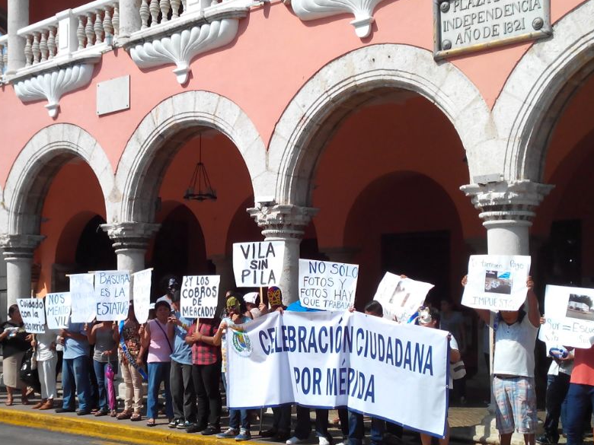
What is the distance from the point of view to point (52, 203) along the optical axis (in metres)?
20.5

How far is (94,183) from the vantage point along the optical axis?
19.7 m

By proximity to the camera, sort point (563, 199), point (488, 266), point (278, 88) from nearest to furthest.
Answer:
point (488, 266), point (278, 88), point (563, 199)

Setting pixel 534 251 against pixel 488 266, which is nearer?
pixel 488 266

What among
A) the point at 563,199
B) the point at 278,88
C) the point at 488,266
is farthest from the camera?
the point at 563,199

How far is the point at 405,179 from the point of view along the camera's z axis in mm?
16197

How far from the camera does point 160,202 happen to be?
14111 millimetres

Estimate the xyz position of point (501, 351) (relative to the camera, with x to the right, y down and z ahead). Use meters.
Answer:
(1.95, 1.24, 8.66)

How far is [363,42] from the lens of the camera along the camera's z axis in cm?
1106

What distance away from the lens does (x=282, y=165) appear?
11748 millimetres

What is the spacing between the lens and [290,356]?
9962mm

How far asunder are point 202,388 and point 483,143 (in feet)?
14.3

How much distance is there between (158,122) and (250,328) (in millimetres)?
4522

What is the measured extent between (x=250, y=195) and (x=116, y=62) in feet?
13.5

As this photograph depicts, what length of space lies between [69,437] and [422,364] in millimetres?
5034

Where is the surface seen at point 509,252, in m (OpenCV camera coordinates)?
(2.23, 0.32, 9.58)

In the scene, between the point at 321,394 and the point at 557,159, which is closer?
the point at 321,394

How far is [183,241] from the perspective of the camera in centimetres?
2072

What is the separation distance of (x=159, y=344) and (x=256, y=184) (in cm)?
248

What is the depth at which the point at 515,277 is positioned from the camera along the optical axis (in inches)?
337

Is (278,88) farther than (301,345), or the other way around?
(278,88)

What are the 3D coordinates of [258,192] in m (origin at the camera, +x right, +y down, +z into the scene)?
(-0.51, -0.40, 11.97)

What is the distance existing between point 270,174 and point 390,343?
141 inches
